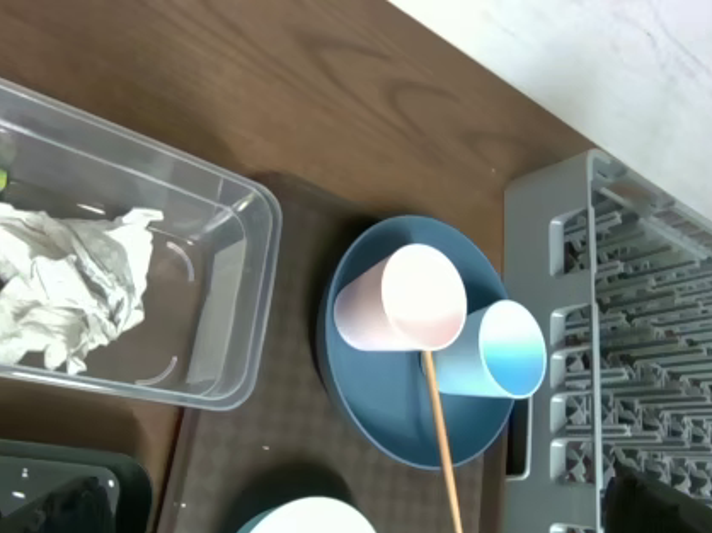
Give me the range from the camera to the blue plate @ (375, 382). -> Roughly 45.8 cm.
How far in the gripper's pointing direction does the light-blue cup @ (505, 365) lie beyond the fingertips? -> Around 31.3 cm forward.
Tell me the distance from the viewpoint to the pink cup @ (402, 305). -> Maybe 38.5 cm.
what sideways move puts the gripper in line with the light-blue cup @ (505, 365)? -> Looks like 12.2 cm to the right.
